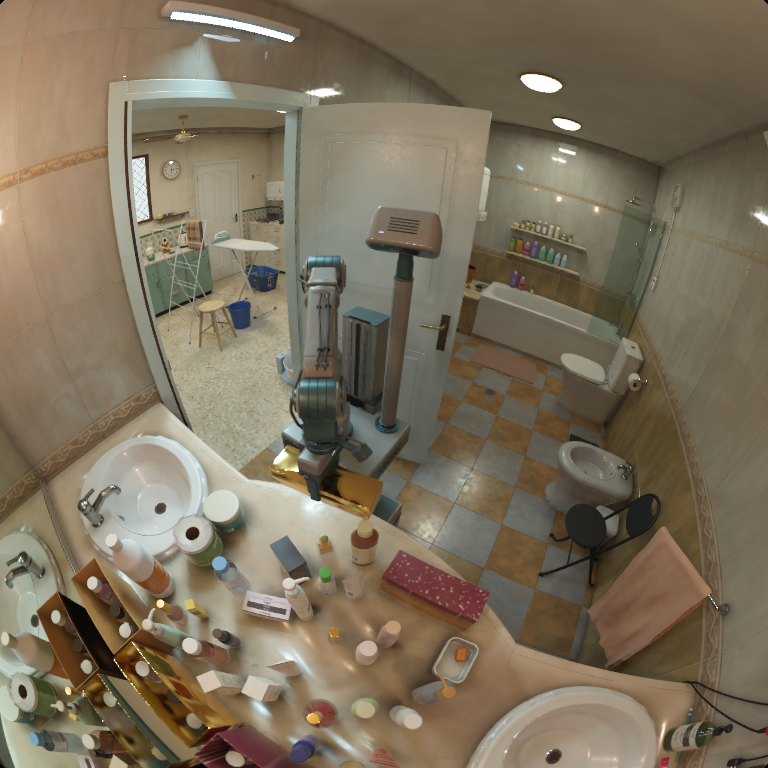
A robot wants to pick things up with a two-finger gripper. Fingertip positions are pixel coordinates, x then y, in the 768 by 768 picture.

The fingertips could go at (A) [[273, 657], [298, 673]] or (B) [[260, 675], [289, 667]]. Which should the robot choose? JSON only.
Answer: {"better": "A", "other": "finger_hits_object"}

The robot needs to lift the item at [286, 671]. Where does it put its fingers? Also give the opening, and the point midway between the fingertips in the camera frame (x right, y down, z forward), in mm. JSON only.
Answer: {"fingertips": [[270, 671], [299, 663]], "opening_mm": 62, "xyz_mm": [-191, 546, 439]}

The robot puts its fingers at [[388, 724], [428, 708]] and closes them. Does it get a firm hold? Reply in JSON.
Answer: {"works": true}

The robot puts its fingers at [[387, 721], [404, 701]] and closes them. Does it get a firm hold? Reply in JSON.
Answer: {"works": false, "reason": "slips"}

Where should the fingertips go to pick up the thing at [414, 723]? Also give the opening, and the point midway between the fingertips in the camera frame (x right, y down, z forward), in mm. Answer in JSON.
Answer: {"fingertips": [[401, 730], [418, 709]], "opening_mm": 50, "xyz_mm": [44, 571, 340]}

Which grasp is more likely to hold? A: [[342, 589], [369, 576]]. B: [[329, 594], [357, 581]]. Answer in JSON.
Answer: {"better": "A", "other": "finger_hits_object"}

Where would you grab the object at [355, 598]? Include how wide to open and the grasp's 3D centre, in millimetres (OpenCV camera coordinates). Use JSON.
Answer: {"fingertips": [[339, 589], [369, 571]], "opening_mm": 80, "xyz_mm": [-63, 421, 609]}

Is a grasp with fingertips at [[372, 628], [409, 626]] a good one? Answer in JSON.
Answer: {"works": true}

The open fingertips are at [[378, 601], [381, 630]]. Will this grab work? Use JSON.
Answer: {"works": false, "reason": "finger_hits_object"}

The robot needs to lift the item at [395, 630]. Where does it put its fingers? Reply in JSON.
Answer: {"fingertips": [[382, 621], [399, 641]]}

